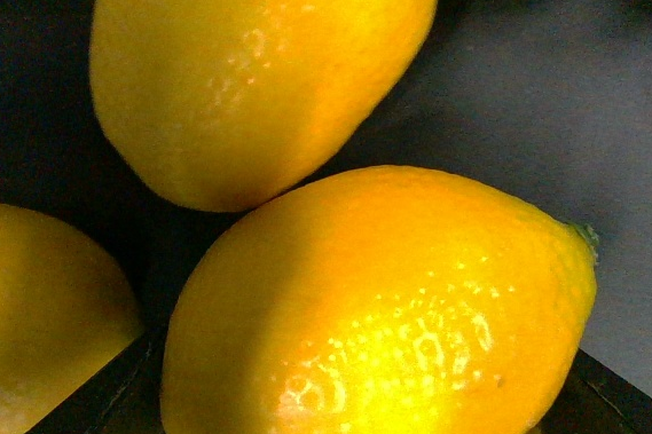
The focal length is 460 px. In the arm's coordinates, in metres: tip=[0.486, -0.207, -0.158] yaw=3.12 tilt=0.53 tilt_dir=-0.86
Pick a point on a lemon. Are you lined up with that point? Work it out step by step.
Lemon: at (403, 298)
Spot straight below the gripper: (346, 336)
Gap right in the image ≈ 0.018 m
Gap up in the image ≈ 0.018 m
Image right, in the arm's axes = (cos(yaw), sin(yaw)) = (cos(3.12), sin(3.12)) = (-1.000, 0.022)
Image up, in the arm's axes = (-sin(yaw), cos(yaw)) = (-0.022, -1.000)
Move = gap right × image right + gap up × image up = 0.018 × (-1.000, 0.022) + 0.018 × (-0.022, -1.000) = (-0.018, -0.018) m
Target = tip + move = (0.486, -0.207) + (-0.018, -0.018) = (0.468, -0.225) m
Length of the move = √((-0.018)² + (-0.018)²) = 0.025 m
Lined up (within 0.02 m)? 0.025 ≥ 0.02, so no
